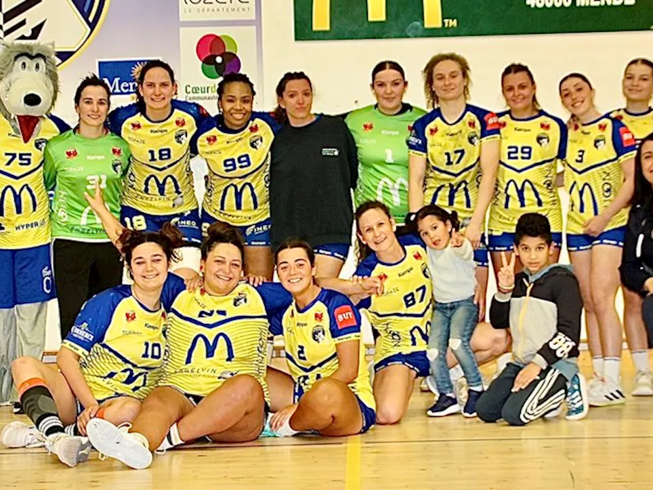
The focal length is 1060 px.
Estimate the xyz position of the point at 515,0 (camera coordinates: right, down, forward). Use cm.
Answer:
(125, -162, 700)

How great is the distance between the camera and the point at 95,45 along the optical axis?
7025 mm

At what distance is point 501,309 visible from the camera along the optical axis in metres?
4.96

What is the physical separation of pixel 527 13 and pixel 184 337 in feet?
12.4

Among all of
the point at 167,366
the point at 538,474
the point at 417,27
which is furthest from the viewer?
the point at 417,27

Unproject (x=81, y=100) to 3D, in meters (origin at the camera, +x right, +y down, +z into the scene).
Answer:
(-1.26, -0.74, 5.40)

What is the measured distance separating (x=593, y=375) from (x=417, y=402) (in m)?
1.09

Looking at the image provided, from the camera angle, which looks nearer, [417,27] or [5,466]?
[5,466]

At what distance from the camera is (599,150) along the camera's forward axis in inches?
214

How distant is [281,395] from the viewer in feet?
15.3

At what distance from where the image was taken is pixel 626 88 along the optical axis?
5.59 metres

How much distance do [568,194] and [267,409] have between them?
2.09m

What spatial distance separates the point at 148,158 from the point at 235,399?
5.92ft

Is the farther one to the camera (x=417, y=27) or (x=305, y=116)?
(x=417, y=27)

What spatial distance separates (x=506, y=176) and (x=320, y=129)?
100 centimetres

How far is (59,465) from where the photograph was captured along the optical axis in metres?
3.98

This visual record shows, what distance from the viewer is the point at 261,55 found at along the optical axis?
23.0ft

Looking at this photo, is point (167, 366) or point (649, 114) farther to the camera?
point (649, 114)

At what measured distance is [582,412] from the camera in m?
4.75

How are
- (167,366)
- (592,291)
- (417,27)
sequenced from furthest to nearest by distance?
(417,27)
(592,291)
(167,366)

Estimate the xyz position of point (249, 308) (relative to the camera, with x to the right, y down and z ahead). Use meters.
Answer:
(-0.32, 0.26, 4.41)

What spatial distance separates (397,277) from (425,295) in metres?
0.16

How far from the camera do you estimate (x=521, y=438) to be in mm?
4339
